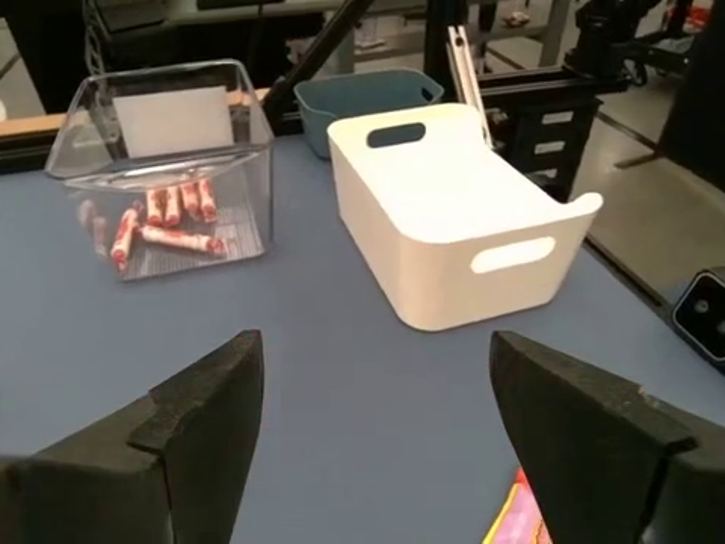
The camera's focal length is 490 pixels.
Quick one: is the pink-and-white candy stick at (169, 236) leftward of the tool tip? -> Yes
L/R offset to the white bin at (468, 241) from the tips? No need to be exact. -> 7 centimetres to the right
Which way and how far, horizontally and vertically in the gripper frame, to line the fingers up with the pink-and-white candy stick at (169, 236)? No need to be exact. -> 14 centimetres to the left, 4 centimetres down
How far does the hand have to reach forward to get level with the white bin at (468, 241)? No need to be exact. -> 18 centimetres
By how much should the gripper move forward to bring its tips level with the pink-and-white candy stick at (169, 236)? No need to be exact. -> 26 centimetres
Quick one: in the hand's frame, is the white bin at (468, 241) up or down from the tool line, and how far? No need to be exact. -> 2 centimetres down
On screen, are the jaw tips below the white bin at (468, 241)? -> Yes
